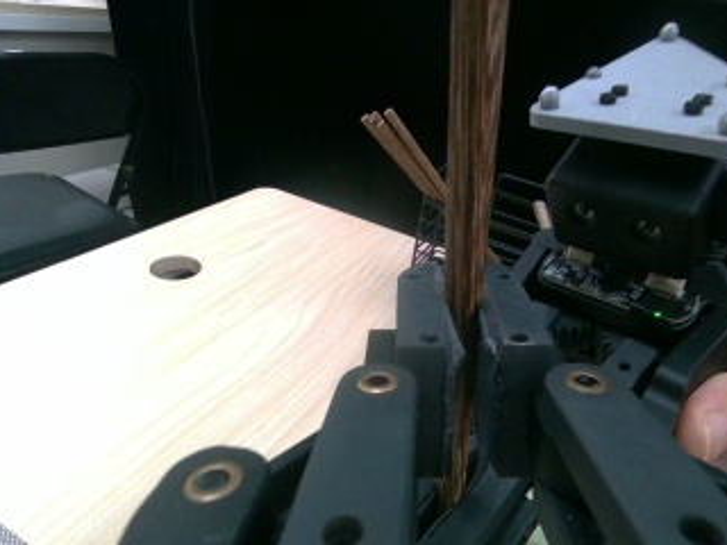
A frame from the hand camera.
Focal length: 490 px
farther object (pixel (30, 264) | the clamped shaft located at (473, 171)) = pixel (30, 264)
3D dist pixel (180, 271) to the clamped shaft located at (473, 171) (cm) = 49.0
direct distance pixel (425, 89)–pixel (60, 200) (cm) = 83.7
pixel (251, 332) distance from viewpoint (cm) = 45.2
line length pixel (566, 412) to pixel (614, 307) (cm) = 9.6
